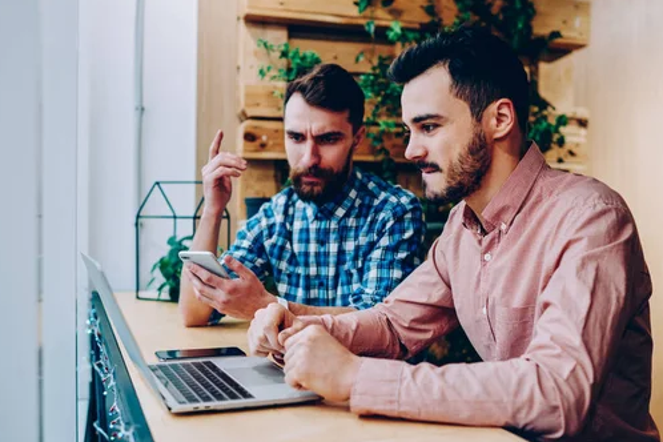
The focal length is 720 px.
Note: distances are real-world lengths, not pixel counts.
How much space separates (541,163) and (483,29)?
34cm

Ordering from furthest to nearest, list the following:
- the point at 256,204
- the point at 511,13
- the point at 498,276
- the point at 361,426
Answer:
the point at 511,13 → the point at 256,204 → the point at 498,276 → the point at 361,426

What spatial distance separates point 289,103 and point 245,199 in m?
0.66

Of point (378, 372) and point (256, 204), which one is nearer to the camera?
point (378, 372)

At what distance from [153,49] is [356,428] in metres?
2.45

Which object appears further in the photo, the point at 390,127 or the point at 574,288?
the point at 390,127

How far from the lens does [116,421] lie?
1.47 metres

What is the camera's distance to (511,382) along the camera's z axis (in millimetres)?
1014

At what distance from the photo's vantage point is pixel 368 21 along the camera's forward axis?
9.96 feet

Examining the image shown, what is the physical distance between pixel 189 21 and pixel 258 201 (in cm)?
95

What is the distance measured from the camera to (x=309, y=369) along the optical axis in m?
1.11

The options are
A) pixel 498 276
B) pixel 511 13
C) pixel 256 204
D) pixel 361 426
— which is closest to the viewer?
pixel 361 426

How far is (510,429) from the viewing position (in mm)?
1022

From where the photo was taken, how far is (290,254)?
2290 millimetres

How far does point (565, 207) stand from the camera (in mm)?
1301

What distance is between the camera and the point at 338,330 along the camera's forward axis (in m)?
1.49

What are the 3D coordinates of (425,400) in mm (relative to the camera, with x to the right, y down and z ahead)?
(134, 256, 1024)

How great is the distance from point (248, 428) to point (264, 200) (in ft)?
5.73

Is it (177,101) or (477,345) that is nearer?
(477,345)

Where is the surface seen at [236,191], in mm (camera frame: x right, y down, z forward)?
(-389, -122, 2971)

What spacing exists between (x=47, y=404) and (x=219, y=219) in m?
0.80

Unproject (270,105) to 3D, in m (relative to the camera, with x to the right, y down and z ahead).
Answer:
(-0.24, -0.46, 2.89)

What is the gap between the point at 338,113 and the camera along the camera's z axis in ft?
7.14
